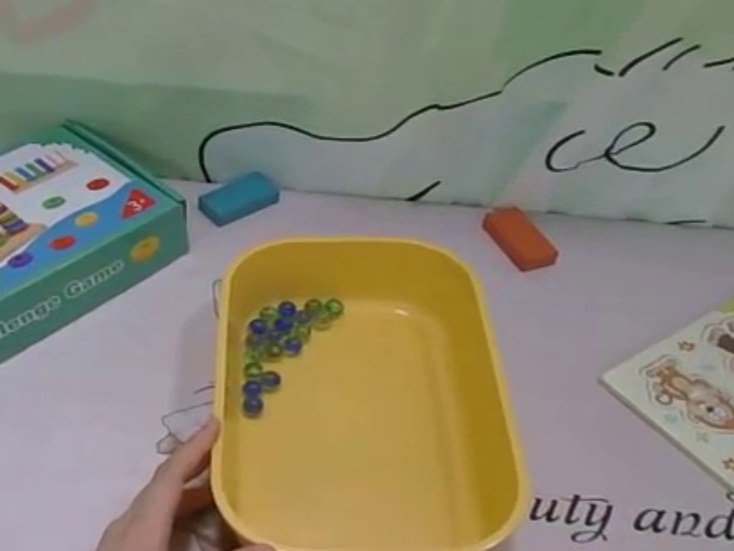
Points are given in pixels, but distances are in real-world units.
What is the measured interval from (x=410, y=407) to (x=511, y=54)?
0.867ft

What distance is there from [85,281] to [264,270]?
0.405 ft

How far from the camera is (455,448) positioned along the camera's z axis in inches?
20.83

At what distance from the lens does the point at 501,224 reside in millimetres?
688

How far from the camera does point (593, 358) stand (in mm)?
607

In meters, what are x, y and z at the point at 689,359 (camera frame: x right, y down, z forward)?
(0.216, 0.064, 0.614)

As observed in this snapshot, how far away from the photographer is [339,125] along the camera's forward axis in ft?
2.115

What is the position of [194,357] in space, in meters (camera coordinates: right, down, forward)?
(-0.117, 0.061, 0.568)

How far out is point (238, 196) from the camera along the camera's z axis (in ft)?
2.178

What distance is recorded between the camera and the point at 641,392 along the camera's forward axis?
0.586 metres

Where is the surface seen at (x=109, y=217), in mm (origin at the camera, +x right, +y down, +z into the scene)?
(-180, -45, 585)

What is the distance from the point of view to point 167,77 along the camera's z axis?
0.616 metres

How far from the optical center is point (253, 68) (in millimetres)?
604

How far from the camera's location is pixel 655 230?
0.727 metres
